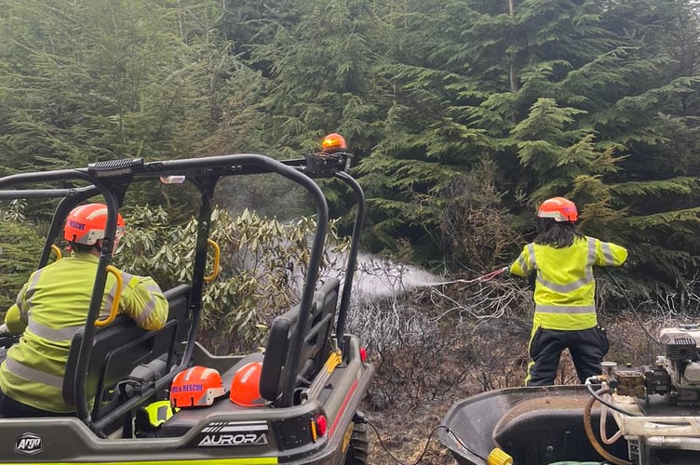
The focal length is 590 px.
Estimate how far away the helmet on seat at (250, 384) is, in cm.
304.9
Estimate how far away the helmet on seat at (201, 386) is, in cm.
310.4
